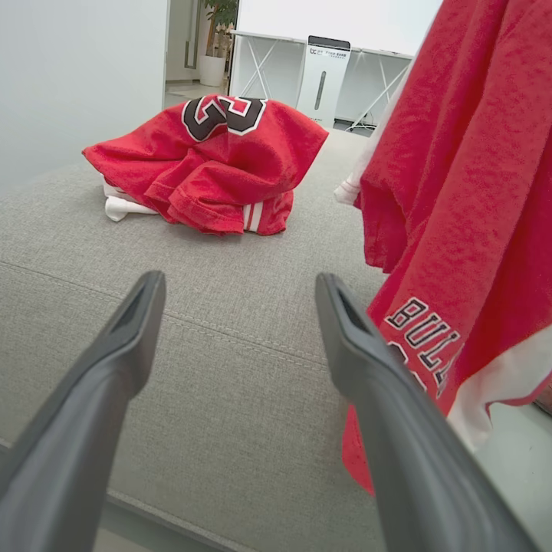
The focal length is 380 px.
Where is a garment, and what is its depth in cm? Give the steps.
Position in the image: (209, 165)
Edge pixels: (196, 229), (209, 95)
Size in the image = √((209 - 196)² + (229 - 95)²) = 135 px
Real size ≈ 12.0 cm
Depth = focal length · real size / size in the image = 380 · 12.0 / 135 = 33.8 cm
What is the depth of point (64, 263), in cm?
32.0
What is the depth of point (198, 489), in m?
0.306
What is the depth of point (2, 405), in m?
0.350
